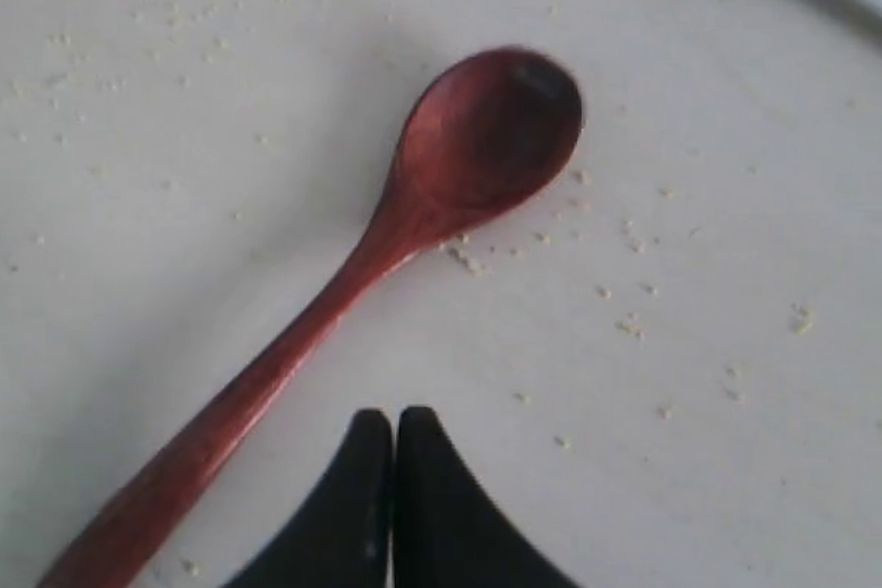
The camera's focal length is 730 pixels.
Q1. gripper pushed 0.05 m where it points... still short of the slim handle at pixel [126, 534]?
A1. no

Q2. Should you shift left or right to be lined up with the spoon at pixel [491, 130]?
A2. It's right for the spoon at pixel [491, 130].

Q3. Project the fingertip-to-spoon at pixel [491, 130] vector onto the approach axis: how long is it?
A3. 0.092 m in the pointing direction.

Q4. Is the slim handle at pixel [126, 534] right of the gripper or left of it?
A4. From what I can see, left.

